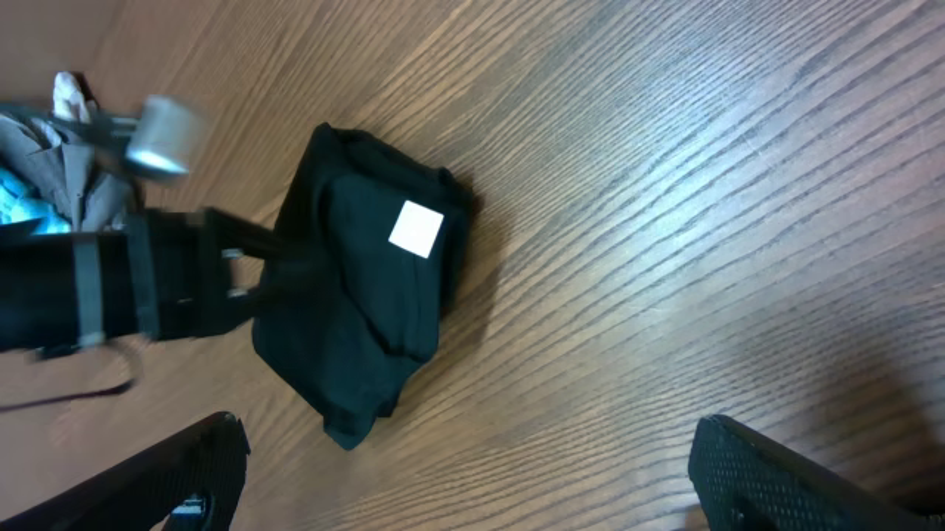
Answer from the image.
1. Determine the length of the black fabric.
22.1 cm
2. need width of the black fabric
12.5 cm
